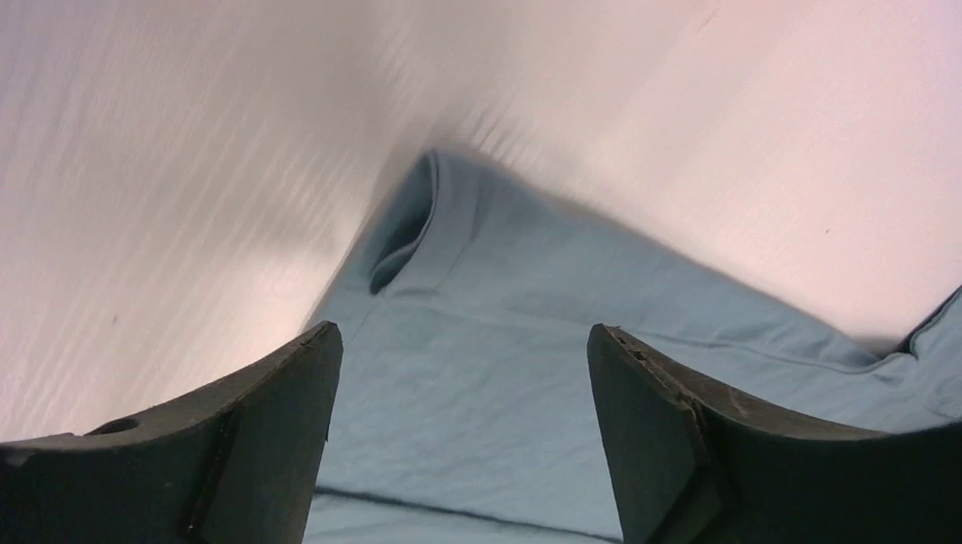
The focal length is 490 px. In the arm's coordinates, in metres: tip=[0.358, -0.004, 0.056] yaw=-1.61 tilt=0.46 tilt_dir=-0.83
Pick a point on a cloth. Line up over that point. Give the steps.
Cloth: pixel (482, 278)
Where the gripper would land: (432, 263)
Gap right in the picture ~ 0.020 m
Gap up in the picture ~ -0.011 m
Picture right, in the arm's axes = (cos(yaw), sin(yaw)) = (cos(-1.61), sin(-1.61)) = (-0.039, -0.999)
Picture up, in the arm's axes = (-sin(yaw), cos(yaw)) = (0.999, -0.039)
Move = gap right * picture right + gap up * picture up = 0.020 * (-0.039, -0.999) + (-0.011) * (0.999, -0.039) = (-0.012, -0.020) m
Goal = tip + move = (0.358, -0.004) + (-0.012, -0.020) = (0.346, -0.024) m
Distance to move = sqrt((-0.012)**2 + (-0.020)**2) = 0.023 m
Lined up before the move (within 0.02 m)? 0.023 >= 0.02, so no
